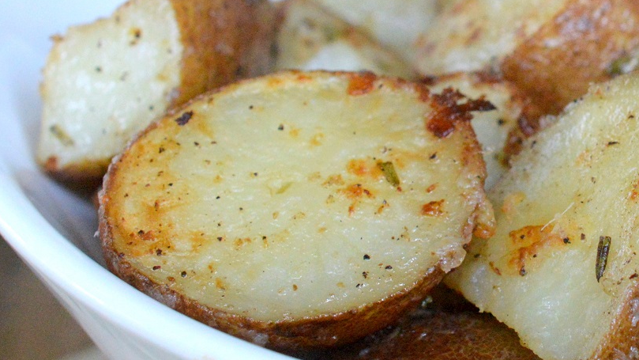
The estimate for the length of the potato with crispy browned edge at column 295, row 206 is 50 mm.
